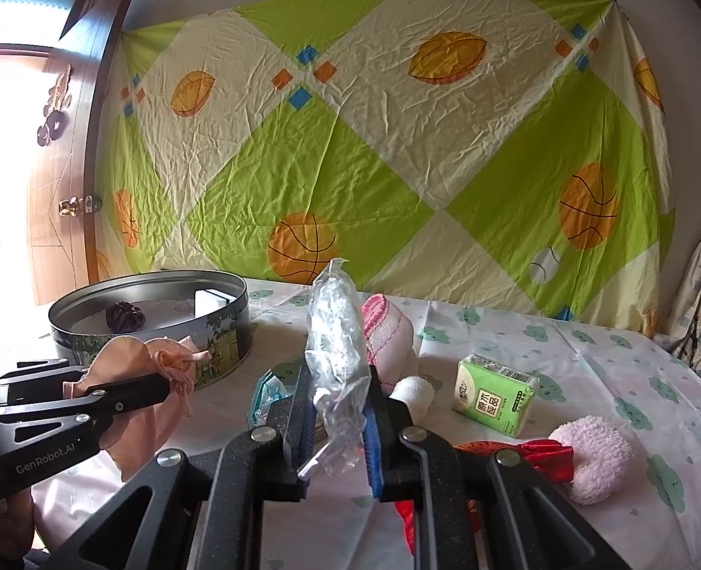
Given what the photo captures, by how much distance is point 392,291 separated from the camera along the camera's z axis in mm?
582

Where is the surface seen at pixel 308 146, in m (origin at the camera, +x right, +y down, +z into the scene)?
(-0.074, -0.256, 0.526)

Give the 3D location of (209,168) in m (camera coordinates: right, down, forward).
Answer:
(-0.304, -0.256, 0.590)

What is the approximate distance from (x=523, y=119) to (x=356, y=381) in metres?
0.55

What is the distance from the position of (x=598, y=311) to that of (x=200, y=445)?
655mm

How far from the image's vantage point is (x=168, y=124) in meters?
0.59

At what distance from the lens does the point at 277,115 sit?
1.723 ft

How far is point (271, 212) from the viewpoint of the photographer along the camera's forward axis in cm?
57.8

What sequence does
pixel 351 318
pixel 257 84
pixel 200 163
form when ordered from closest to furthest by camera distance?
1. pixel 351 318
2. pixel 257 84
3. pixel 200 163

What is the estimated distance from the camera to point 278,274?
24.40 inches

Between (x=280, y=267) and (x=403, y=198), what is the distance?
0.910ft

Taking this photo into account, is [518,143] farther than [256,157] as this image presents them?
No

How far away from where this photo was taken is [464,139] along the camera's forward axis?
459 mm

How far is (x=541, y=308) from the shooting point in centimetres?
49.9

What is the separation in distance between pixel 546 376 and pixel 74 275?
125.4 centimetres

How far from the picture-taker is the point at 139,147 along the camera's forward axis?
0.63 metres

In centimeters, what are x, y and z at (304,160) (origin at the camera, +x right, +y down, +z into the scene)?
(-8.3, -23.0, 53.4)

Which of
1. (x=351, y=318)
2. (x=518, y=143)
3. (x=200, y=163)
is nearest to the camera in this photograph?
(x=351, y=318)

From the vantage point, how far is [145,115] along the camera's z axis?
60.4cm

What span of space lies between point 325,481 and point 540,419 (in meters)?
0.20

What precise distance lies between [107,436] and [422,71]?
622mm

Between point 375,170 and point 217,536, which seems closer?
point 217,536

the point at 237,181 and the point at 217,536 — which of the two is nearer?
the point at 217,536
